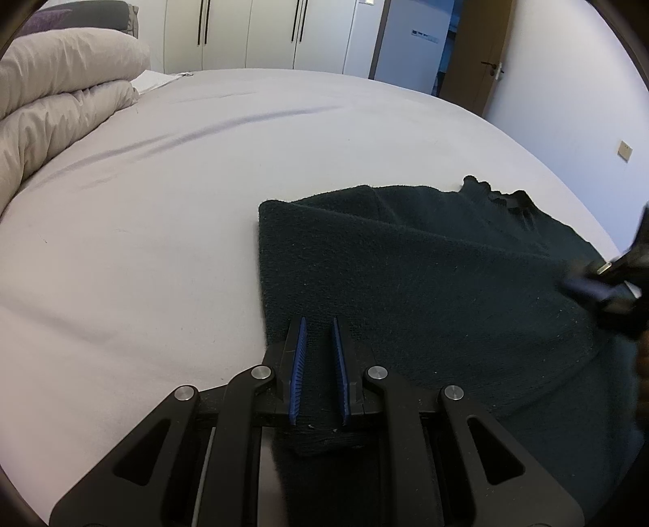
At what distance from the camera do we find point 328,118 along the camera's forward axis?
347 millimetres

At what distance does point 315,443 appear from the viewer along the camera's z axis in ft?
0.26

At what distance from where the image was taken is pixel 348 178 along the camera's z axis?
8.61 inches

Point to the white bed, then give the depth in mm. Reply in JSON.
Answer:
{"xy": [162, 203], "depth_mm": 166}

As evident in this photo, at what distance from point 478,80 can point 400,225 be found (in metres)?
2.52

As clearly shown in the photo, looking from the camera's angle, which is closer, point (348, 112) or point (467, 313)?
point (467, 313)

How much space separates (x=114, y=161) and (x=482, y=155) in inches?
23.49

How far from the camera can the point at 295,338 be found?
9.5cm

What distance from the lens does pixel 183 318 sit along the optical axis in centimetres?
11.0

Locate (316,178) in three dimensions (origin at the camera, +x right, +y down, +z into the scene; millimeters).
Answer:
(-2, -75, 211)

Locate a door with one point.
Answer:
[478, 52]

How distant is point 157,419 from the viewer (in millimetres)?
50

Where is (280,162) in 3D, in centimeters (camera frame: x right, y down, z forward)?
(-3.7, -9.7, 22.5)

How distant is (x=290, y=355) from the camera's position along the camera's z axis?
0.09 meters

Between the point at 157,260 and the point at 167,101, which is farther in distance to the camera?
the point at 167,101

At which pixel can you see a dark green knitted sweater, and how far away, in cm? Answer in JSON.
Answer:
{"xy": [426, 292], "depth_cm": 13.0}

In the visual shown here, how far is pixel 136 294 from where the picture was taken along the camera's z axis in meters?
0.11

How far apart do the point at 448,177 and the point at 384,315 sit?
230 mm

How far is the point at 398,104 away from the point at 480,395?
695mm

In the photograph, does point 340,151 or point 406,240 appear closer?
point 406,240
